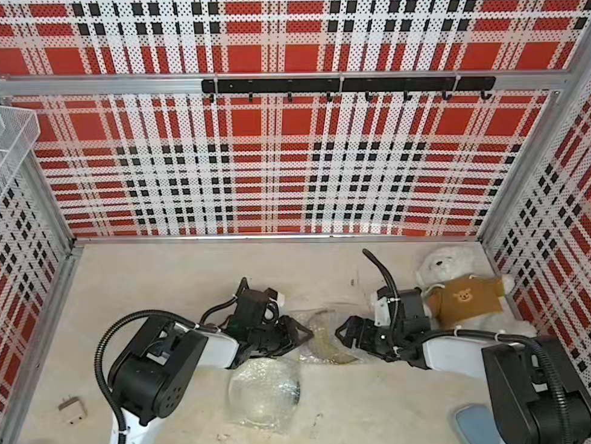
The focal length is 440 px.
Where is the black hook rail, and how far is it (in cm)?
(446, 86), 90.3 cm
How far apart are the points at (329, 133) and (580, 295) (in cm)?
63.9
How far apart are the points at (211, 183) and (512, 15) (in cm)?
72.5
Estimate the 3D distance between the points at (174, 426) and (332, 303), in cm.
47.4
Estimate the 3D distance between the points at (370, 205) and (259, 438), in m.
0.694
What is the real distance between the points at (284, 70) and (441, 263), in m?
0.563
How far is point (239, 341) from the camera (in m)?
0.811
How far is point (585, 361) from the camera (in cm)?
90.7
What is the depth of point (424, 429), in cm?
89.6
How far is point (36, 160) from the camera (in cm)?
106.8
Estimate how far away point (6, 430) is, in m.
0.935
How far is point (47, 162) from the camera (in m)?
1.075
